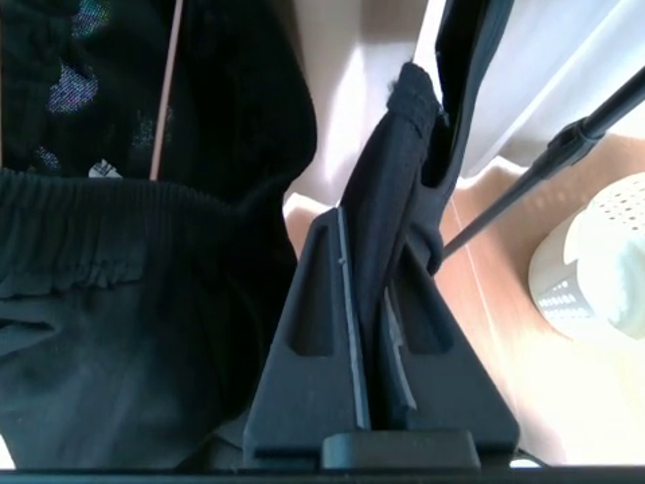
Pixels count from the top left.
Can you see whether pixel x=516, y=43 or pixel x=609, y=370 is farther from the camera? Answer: pixel x=609, y=370
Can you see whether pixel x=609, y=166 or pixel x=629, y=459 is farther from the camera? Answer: pixel x=609, y=166
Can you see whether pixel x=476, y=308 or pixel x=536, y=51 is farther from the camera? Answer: pixel x=476, y=308
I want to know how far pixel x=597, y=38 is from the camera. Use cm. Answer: around 63.0 centimeters
